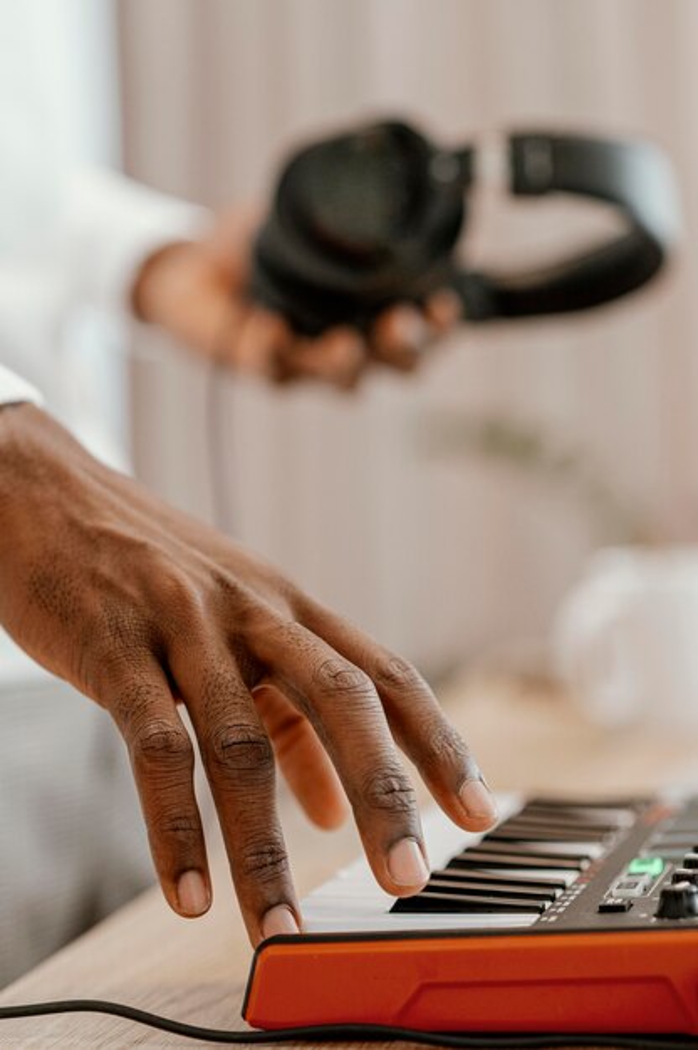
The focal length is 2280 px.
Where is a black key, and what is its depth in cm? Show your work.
Position in the image: (462, 904)
Opposite edges: (395, 903), (544, 906)
Apparent size = sqrt((544 - 395)**2 + (906 - 903)**2) = 149 px
True size ~ 4.3 cm
Depth = focal length * true size / apparent size = 2280 * 4.3 / 149 = 65.8 cm
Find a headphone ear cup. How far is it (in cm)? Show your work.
Position in the image: (356, 228)
Opposite edges: (269, 306), (437, 155)
Apparent size = sqrt((437 - 269)**2 + (306 - 155)**2) = 226 px
True size ~ 10.2 cm
Depth = focal length * true size / apparent size = 2280 * 10.2 / 226 = 102.9 cm
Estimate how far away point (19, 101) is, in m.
1.06
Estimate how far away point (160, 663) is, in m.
0.65
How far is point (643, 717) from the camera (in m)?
1.17
